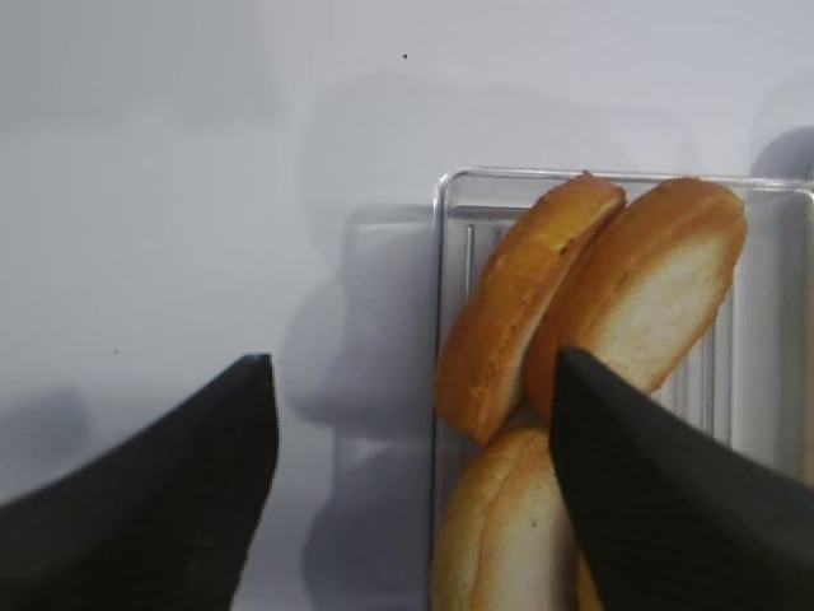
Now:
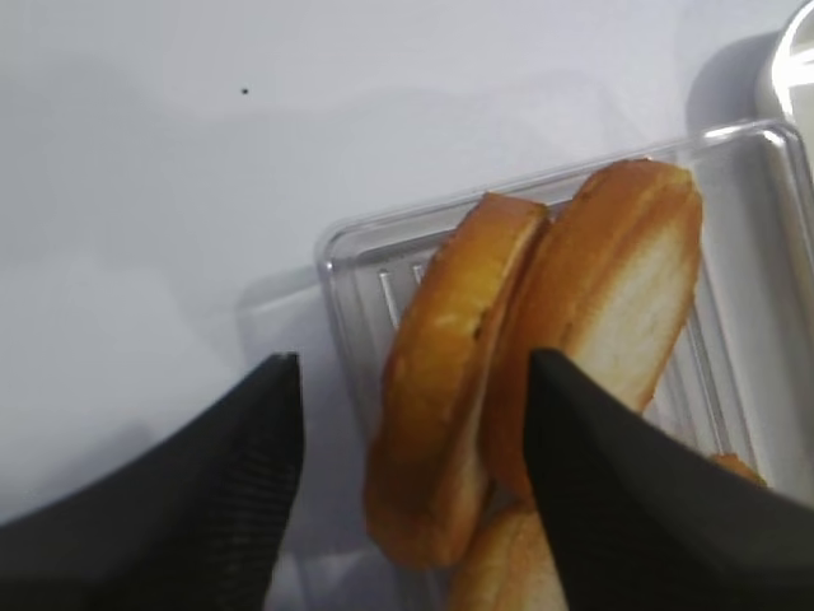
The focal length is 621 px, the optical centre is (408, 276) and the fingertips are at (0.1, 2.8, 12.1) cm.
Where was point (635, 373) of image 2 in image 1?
[656, 353]
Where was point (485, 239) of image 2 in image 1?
[581, 195]
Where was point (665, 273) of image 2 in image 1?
[702, 276]
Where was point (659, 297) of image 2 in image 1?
[691, 295]
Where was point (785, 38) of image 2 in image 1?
out of view
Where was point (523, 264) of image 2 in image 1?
[602, 224]
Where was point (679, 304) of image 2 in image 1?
[704, 315]
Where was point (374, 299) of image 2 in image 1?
[458, 245]
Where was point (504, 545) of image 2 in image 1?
[519, 445]
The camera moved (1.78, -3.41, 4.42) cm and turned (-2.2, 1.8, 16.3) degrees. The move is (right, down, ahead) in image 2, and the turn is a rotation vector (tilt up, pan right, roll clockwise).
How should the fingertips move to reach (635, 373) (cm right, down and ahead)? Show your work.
Same point in image 1: (656, 353)
Lens distortion: small
Without the rotation = (656, 353) rotated by (2.2, -1.8, -16.3) degrees = (642, 260)
Shift in y = 260 - 373 = -113 px
Pixels from centre = 260 - 276 = -16 px
Depth = (focal length · move down - pixels from centre · move ahead) / shift = (621 · (-3.41) - (-16) · 4.42) / (-113) = (-2117.61 - (-70.72)) / (-113) = -2046.89 / (-113) = 18.1 cm
Right of the camera = (x - centre x) · depth / focal length = (635 - 408) · 18.1 / 621 = 6.6 cm
Down from the camera = (y - centre y) · depth / focal length = (373 - 276) · 18.1 / 621 = 2.8 cm
Offset = (right, down, depth) - fingertips = (6.6, 2.8, 18.1) - (0.1, 2.8, 12.1) = (6.5, 0.0, 6.0) cm
Between the fingers? no
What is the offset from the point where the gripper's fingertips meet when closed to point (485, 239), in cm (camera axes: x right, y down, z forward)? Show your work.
Same point in image 1: (581, 195)
Lens distortion: small
Without the rotation = (581, 195) rotated by (2.2, -1.8, -16.3) degrees = (529, 129)
Shift in y = 129 - 239 = -110 px
Pixels from centre = 129 - 276 = -147 px
Depth = (focal length · move down - pixels from centre · move ahead) / shift = (621 · (-3.41) - (-147) · 4.42) / (-110) = (-2117.61 - (-649.74)) / (-110) = -1467.87 / (-110) = 13.3 cm
Right of the camera = (x - centre x) · depth / focal length = (485 - 408) · 13.3 / 621 = 1.6 cm
Down from the camera = (y - centre y) · depth / focal length = (239 - 276) · 13.3 / 621 = -0.8 cm
Offset = (right, down, depth) - fingertips = (1.6, -0.8, 13.3) - (0.1, 2.8, 12.1) = (1.5, -3.6, 1.2) cm
Between the fingers? no
